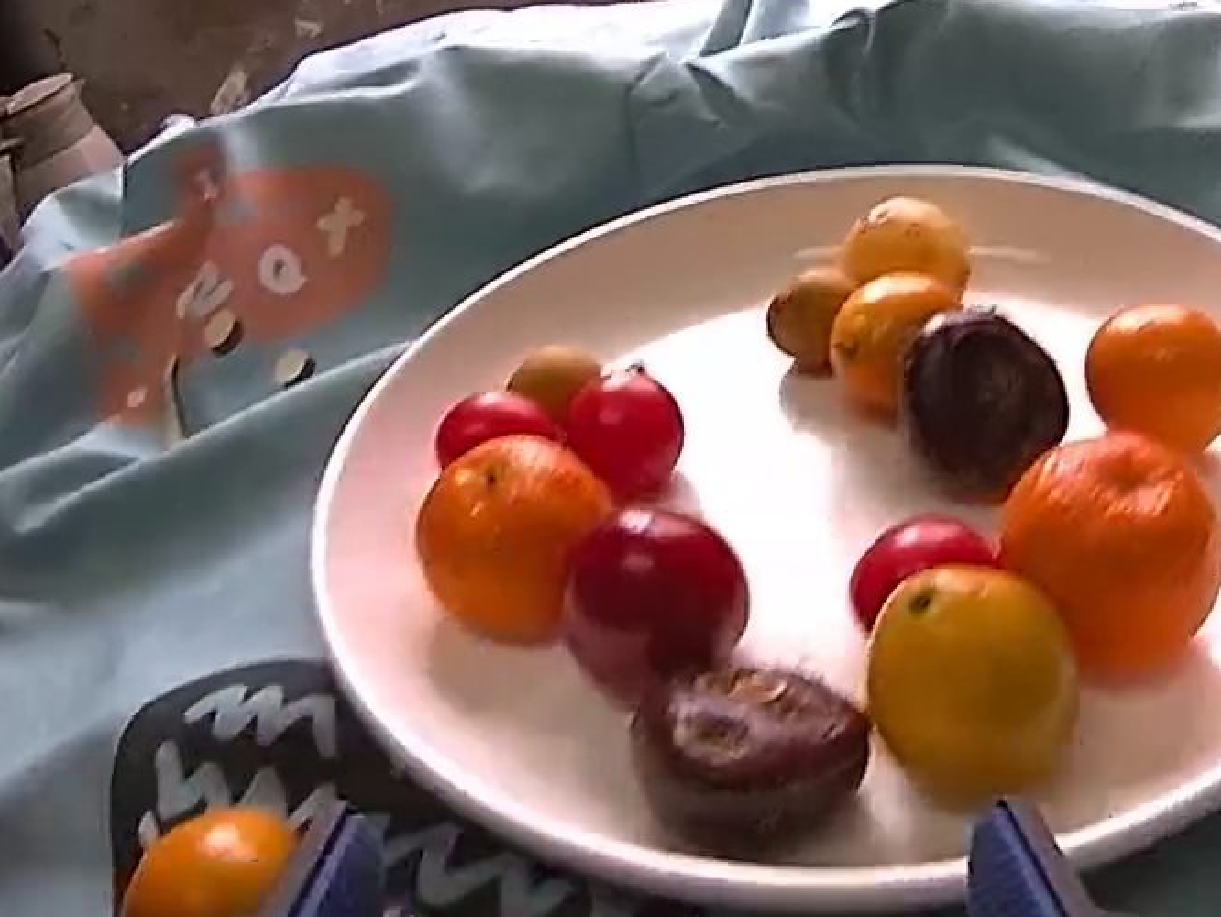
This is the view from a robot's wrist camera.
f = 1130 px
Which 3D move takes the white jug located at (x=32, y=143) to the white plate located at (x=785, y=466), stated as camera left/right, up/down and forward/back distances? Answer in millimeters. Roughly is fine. right by 634; down by 346; back by 597
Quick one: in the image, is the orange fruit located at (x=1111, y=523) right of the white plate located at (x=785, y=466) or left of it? right
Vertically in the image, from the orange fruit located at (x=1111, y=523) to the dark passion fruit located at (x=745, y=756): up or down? down
